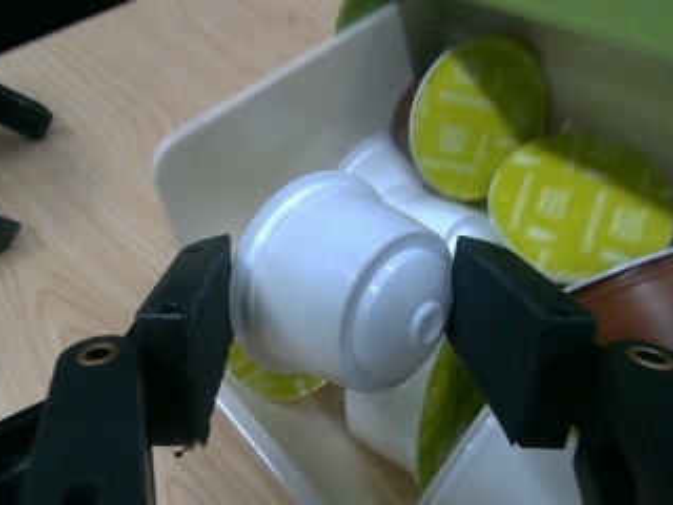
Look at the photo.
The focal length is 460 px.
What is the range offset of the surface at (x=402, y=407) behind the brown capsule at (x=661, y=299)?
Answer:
2.4 cm
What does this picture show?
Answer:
A black gripper is grasping a white capsule over a container of similar capsules.
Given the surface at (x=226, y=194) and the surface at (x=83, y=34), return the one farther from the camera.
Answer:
The surface at (x=83, y=34)
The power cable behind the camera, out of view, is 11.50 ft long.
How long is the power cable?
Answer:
11.50 ft
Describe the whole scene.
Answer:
A black two-fingered gripper holds a white capsule on its side above an open, pale container. Inside the container are more white and brown capsules, some showing yellow-green printed lids. The container sits on a light surface with a wood grain.
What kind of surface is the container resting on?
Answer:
A light wood-grain surface
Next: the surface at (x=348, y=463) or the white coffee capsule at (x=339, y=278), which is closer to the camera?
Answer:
The white coffee capsule at (x=339, y=278)
